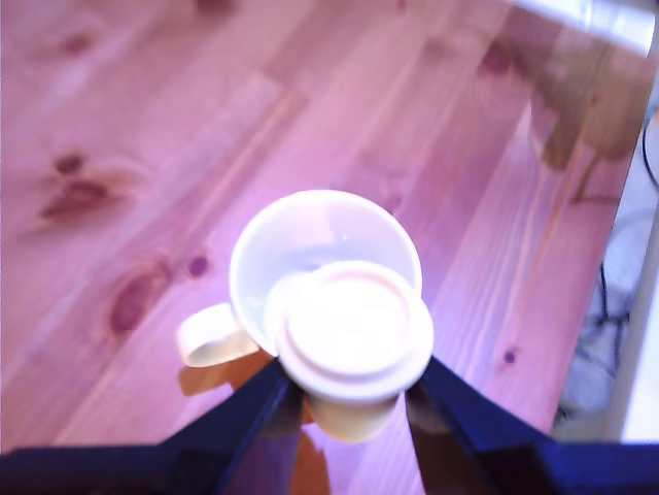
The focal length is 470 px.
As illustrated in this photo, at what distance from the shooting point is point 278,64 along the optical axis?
0.358 metres

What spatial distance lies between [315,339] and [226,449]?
0.028m

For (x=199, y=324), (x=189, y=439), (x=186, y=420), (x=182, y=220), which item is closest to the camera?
(x=189, y=439)

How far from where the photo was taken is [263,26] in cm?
37.4

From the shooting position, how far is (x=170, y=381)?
0.252m

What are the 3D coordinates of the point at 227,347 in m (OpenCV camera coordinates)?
(-0.050, 0.049, 0.232)

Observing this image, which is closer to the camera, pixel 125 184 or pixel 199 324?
pixel 199 324

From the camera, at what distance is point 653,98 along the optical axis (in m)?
0.401

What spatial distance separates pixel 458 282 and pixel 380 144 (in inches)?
4.42

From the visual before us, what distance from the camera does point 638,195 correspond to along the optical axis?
0.351 metres

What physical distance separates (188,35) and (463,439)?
368 mm

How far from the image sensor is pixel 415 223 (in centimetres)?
30.7

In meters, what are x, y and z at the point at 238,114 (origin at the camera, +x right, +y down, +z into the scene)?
(-0.064, -0.095, 0.334)

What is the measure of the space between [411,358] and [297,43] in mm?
332

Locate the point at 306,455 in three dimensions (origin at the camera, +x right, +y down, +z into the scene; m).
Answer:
(-0.011, 0.107, 0.242)

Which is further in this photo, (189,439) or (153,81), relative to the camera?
(153,81)

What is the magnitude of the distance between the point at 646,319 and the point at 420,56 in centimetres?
24.7

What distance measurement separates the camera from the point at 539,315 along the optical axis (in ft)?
0.939

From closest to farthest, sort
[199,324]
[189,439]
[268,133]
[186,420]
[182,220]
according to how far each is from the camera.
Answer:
[189,439], [199,324], [186,420], [182,220], [268,133]

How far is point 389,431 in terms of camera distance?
9.87 inches

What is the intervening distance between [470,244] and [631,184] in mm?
152

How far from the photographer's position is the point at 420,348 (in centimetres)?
9.8
